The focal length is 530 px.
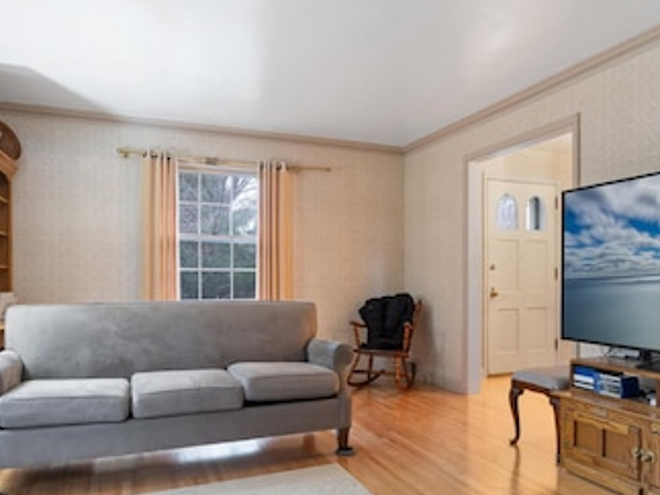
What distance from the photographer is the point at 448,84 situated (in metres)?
4.14

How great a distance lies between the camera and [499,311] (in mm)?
5636

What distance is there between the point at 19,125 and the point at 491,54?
4.00m

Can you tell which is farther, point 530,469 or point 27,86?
point 27,86

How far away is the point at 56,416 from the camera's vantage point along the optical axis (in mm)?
2635

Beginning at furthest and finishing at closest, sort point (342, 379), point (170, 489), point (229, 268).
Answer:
point (229, 268) > point (342, 379) > point (170, 489)

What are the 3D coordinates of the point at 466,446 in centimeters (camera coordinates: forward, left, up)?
(331, -89, -129)

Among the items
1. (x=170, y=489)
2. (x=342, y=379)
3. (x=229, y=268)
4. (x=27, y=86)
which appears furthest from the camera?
(x=229, y=268)

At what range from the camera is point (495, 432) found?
363 cm

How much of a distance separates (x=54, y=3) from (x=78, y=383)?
82.0 inches

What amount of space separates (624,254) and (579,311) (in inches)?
18.1

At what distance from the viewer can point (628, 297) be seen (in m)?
2.79

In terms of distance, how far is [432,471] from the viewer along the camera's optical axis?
2.89 metres

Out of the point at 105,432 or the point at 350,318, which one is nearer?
the point at 105,432

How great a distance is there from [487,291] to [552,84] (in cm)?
236

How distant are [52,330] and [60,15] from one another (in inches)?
72.7

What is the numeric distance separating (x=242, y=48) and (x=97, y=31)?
0.87 m

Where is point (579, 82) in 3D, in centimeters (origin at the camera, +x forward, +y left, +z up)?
(371, -174, 113)

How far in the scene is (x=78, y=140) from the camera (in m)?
4.99

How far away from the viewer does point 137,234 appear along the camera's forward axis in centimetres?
512

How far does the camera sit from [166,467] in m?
3.01

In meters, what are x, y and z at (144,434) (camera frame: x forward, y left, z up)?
(2.78, 0.97, -1.00)

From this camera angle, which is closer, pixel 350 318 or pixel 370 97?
pixel 370 97
